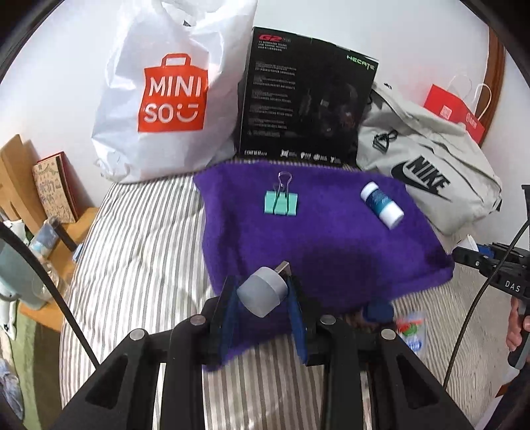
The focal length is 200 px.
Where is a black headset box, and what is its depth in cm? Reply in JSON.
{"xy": [306, 88], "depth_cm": 25.3}
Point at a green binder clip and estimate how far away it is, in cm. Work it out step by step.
Location: (280, 202)
Opposite edges: (266, 192), (297, 194)
Size in the image = sqrt((297 - 266)^2 + (194 - 192)^2) = 31 px
Actual size: about 4.0 cm
Depth = focal length * actual size / size in the image = 200 * 4.0 / 31 = 25.8 cm
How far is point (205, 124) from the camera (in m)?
0.231
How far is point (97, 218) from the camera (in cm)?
22.8
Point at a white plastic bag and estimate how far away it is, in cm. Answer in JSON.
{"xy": [148, 126], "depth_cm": 20.2}
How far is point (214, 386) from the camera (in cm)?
13.4
